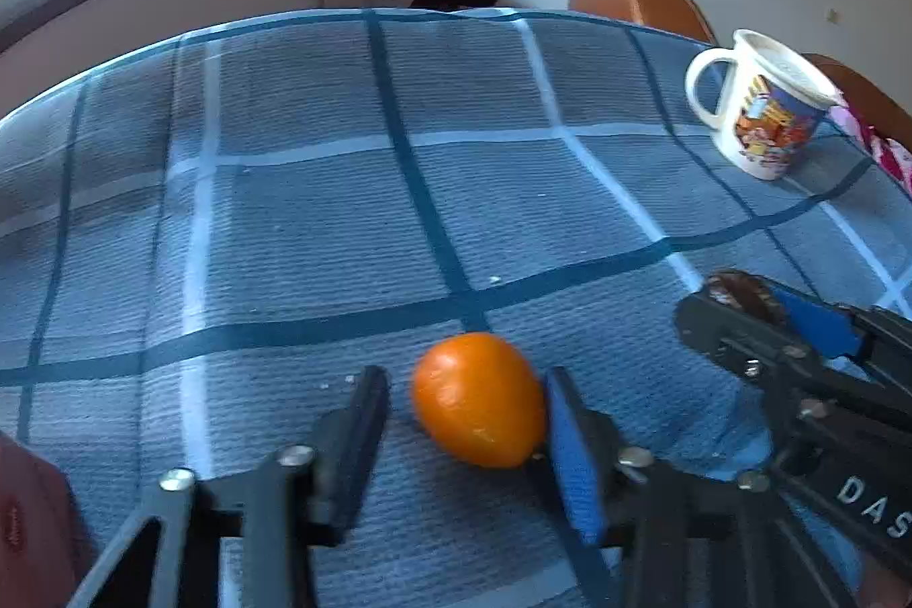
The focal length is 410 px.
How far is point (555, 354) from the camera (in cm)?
14.6
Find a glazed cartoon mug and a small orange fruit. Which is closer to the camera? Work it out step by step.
Glazed cartoon mug: at (763, 110), depth ≈ 22.3 cm
Small orange fruit: at (478, 399), depth ≈ 10.2 cm
Comparison: 10.2 < 22.3
Closer to the camera: small orange fruit
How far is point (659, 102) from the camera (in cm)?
28.0
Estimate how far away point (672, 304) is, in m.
0.16
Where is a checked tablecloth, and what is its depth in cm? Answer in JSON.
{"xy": [324, 211], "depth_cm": 17.7}
